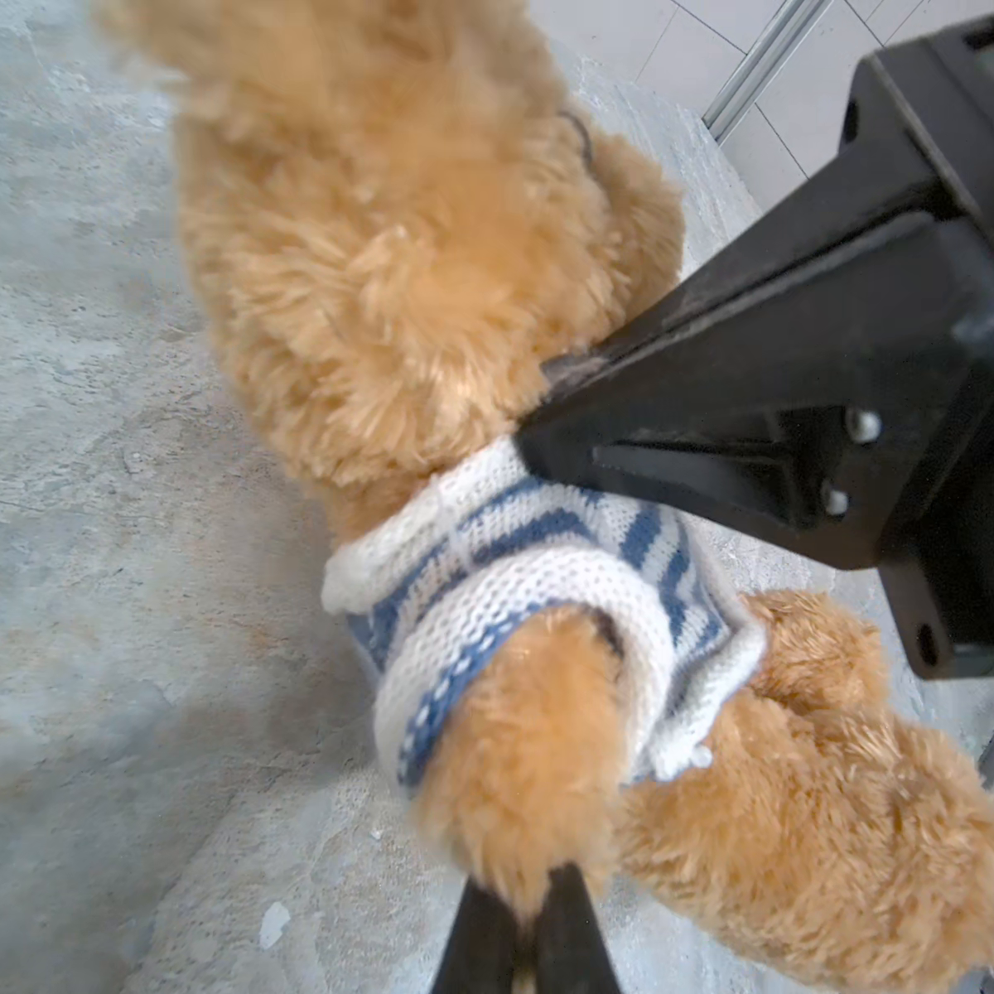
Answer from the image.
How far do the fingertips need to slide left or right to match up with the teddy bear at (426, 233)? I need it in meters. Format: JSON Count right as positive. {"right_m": -0.013}
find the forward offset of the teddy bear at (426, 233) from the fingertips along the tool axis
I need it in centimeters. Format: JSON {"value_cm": 3.1}
